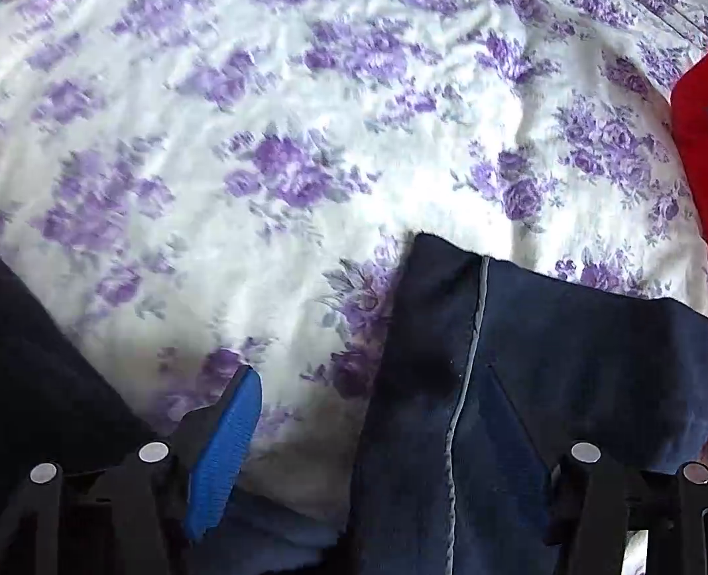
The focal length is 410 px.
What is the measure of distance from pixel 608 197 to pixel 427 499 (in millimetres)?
190

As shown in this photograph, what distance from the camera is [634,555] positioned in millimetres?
129

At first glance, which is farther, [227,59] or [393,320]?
[227,59]

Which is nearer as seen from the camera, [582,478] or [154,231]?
[582,478]

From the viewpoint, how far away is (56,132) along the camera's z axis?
183mm

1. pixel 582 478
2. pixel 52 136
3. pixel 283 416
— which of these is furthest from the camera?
pixel 52 136

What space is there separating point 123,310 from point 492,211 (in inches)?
6.87

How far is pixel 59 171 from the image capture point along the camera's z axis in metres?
0.17

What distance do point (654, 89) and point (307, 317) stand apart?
334mm

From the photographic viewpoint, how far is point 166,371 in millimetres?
147

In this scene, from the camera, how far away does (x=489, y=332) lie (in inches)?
6.33

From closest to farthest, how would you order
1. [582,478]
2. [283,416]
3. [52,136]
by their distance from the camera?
[582,478] → [283,416] → [52,136]

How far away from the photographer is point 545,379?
15.8cm

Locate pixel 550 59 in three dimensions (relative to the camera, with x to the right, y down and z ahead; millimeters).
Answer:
(142, -165, 238)

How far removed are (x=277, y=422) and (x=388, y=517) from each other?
0.05 metres

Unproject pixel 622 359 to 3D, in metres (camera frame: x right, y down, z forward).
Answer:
(0.123, 0.035, 0.157)

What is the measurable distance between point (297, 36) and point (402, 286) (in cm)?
17.4

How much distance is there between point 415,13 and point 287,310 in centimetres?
22.7

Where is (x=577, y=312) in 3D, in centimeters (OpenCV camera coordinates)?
(10.3, 1.2, 16.9)

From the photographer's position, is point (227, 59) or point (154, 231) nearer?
point (154, 231)

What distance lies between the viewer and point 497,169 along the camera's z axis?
0.646 feet

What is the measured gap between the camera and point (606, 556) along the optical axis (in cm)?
4.4

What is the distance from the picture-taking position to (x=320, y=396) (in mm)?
149
